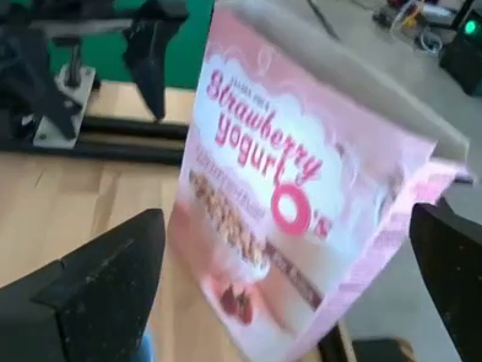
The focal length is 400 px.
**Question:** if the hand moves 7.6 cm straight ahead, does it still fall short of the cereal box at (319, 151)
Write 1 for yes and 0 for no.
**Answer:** 1

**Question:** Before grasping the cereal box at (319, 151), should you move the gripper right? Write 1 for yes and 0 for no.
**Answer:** 1

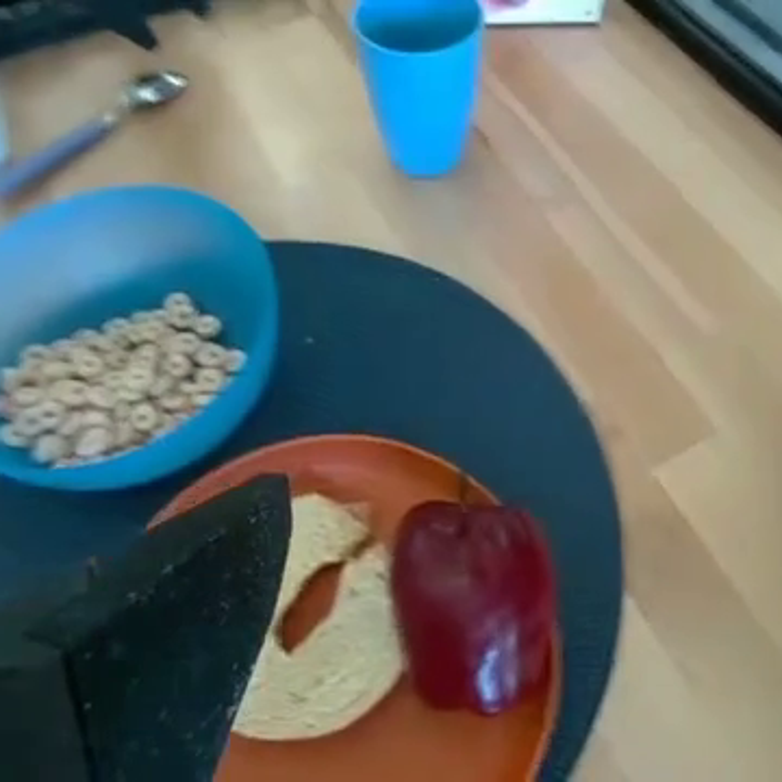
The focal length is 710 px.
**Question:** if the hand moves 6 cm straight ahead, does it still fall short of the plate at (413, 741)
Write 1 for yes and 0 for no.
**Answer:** 1

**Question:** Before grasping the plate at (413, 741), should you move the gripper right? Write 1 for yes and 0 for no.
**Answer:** 0

